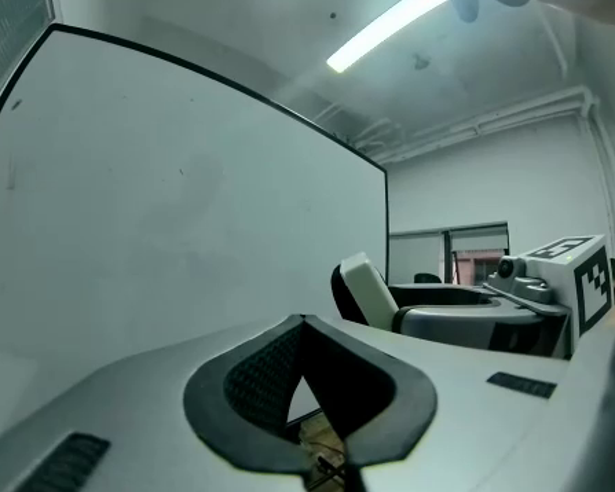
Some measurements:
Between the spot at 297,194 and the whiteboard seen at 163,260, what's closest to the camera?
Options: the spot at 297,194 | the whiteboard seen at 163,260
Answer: the whiteboard seen at 163,260
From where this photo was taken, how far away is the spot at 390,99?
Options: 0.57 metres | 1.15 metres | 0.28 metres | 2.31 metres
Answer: 2.31 metres
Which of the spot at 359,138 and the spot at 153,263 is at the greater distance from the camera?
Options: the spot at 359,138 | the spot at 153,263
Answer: the spot at 359,138
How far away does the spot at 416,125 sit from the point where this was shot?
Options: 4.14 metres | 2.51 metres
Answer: 2.51 metres
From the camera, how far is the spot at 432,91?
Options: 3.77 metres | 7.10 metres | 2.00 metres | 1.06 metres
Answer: 2.00 metres
